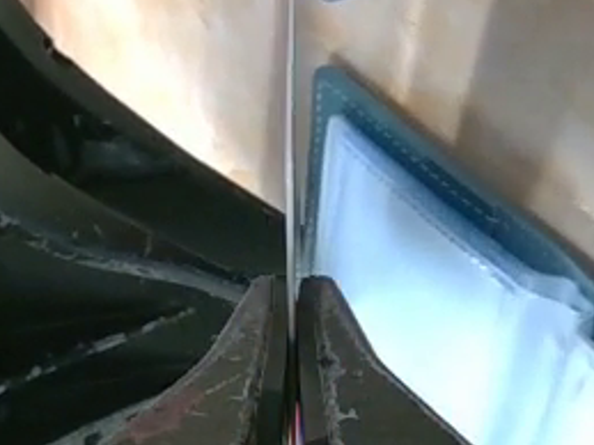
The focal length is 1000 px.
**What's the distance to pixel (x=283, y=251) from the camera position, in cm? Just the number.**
24.5

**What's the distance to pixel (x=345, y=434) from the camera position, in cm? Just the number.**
8.8

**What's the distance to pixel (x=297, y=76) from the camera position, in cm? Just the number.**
23.3

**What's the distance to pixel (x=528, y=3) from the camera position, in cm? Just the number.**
16.1

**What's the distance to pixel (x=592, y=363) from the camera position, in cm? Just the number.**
17.6

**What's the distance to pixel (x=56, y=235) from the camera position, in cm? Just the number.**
18.3

